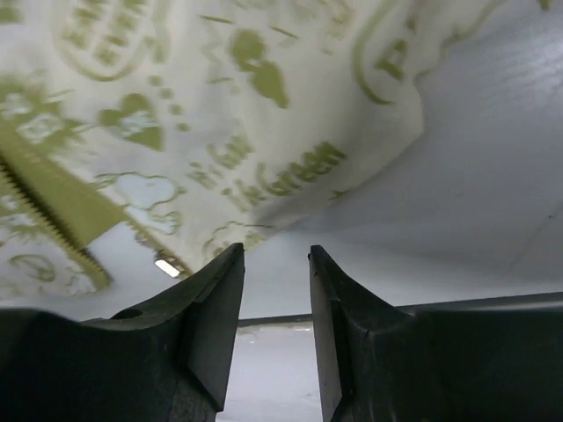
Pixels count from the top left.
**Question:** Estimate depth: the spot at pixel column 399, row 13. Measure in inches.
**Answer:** 3.9 inches

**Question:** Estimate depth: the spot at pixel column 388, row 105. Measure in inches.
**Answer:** 4.5 inches

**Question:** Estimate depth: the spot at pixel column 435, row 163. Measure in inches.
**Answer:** 4.9 inches

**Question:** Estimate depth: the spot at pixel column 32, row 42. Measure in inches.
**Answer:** 5.4 inches

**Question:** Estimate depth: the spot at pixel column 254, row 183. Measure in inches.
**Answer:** 5.8 inches

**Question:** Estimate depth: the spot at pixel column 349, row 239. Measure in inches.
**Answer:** 6.2 inches

